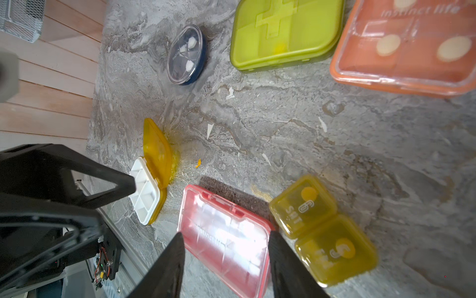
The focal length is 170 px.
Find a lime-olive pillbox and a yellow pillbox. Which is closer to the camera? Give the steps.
Lime-olive pillbox: at (283, 33), depth ~ 14.0 cm
Yellow pillbox: at (157, 152), depth ~ 26.2 cm
Compare the depths: 14.0 < 26.2
Closer to the camera: lime-olive pillbox
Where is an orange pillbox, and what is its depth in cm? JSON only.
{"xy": [404, 46], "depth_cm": 9.7}
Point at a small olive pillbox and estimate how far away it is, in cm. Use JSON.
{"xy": [321, 232], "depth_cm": 10.9}
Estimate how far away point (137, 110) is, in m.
0.343
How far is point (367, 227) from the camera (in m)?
0.114
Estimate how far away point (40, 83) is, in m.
0.467
